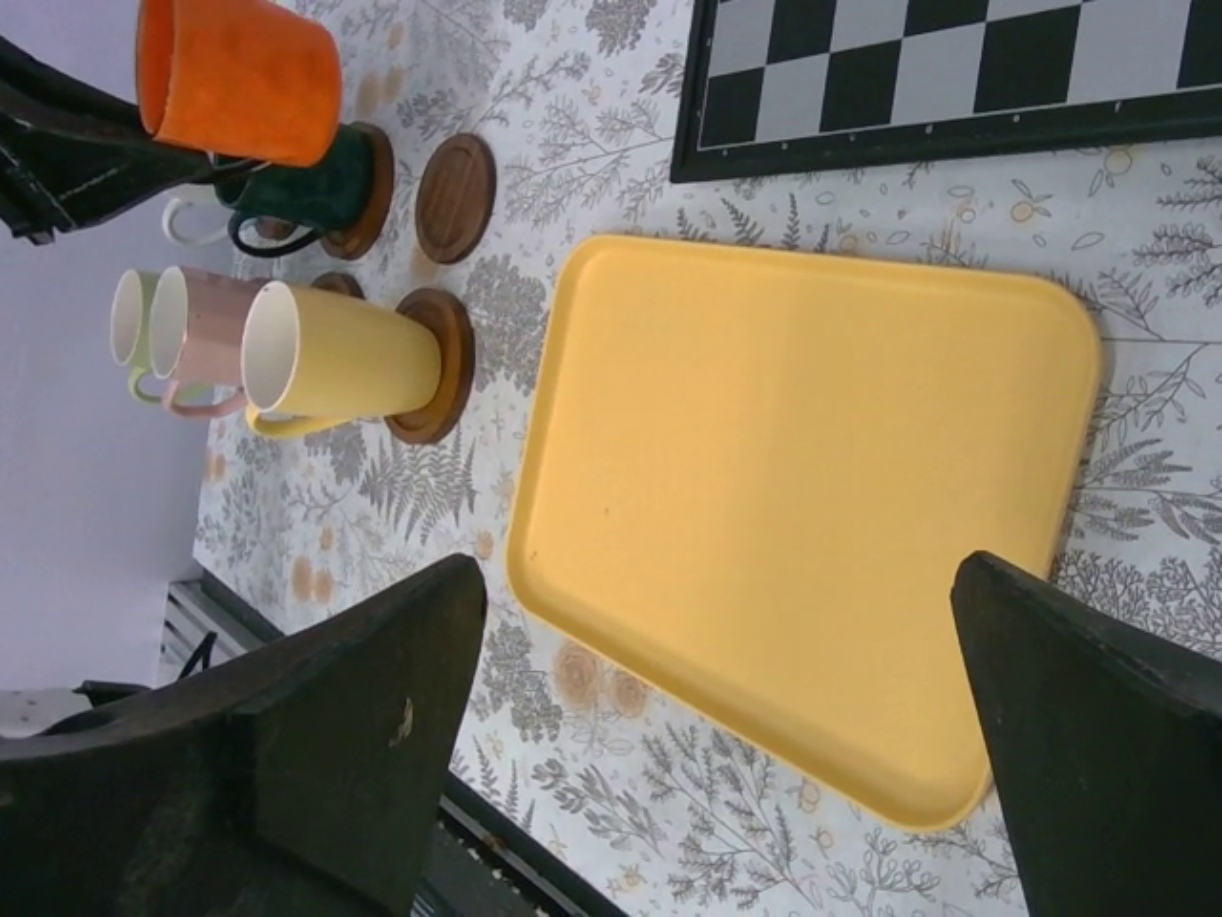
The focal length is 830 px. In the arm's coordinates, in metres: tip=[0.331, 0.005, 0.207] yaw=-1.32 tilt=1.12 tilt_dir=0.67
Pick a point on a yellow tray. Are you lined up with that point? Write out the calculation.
Yellow tray: pixel (808, 419)
Going straight down, the gripper lands at: (1071, 554)
Offset right in the image ≈ -0.113 m
Offset up in the image ≈ 0.061 m
Image right, in the arm's axes = (cos(yaw), sin(yaw)) = (cos(-1.32), sin(-1.32)) = (0.248, -0.969)
Image up, in the arm's axes = (-sin(yaw), cos(yaw)) = (0.969, 0.248)
Move = offset right · image right + offset up · image up = -0.113 · (0.248, -0.969) + 0.061 · (0.969, 0.248) = (0.031, 0.125) m
New position = tip + move = (0.331, 0.005) + (0.031, 0.125) = (0.362, 0.130) m
Length of the move = √(0.031² + 0.125²) = 0.129 m
Lined up (within 0.02 m)? 0.129 ≥ 0.02, so no
